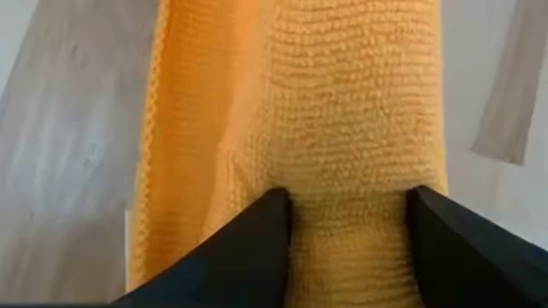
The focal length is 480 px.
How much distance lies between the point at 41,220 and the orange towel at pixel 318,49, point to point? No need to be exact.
7 centimeters.

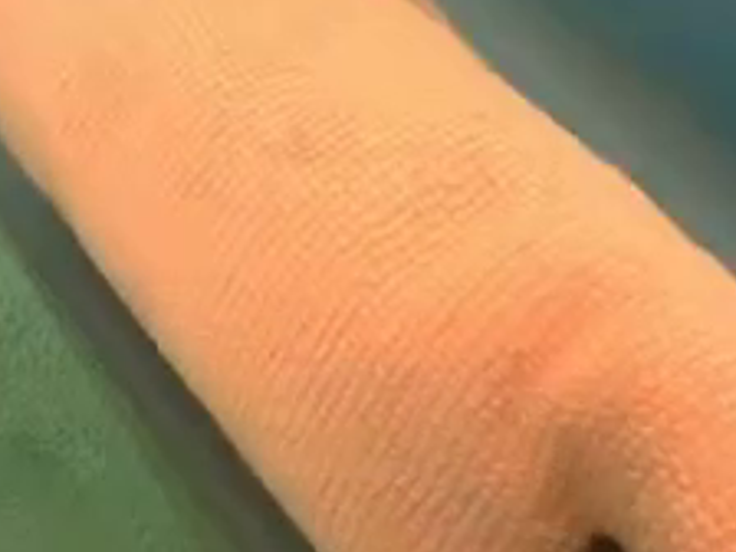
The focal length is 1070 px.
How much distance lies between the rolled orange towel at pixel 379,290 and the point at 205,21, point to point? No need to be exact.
5 centimeters.

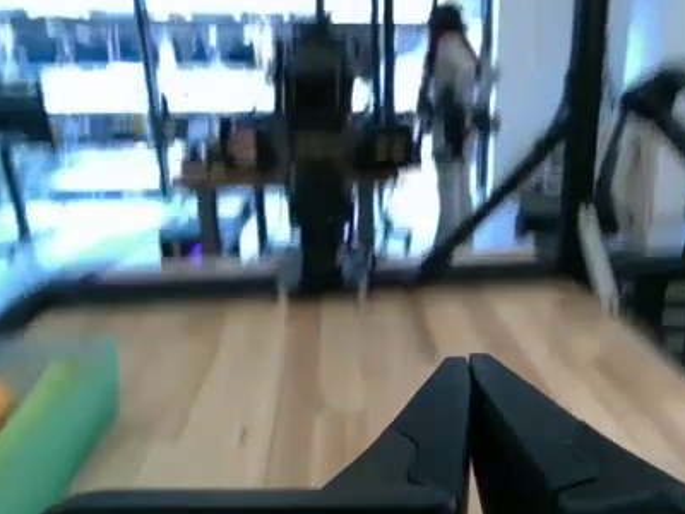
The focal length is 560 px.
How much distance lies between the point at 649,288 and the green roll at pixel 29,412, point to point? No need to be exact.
76 centimeters.

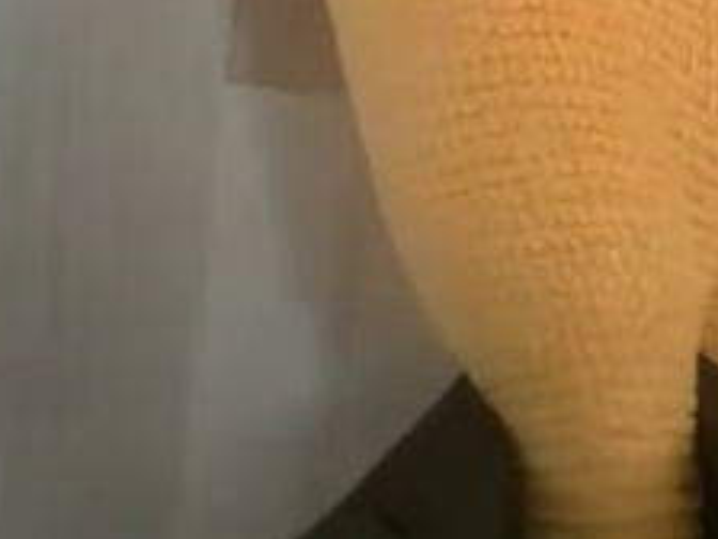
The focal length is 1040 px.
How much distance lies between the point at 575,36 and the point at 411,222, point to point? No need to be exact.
2 centimeters.

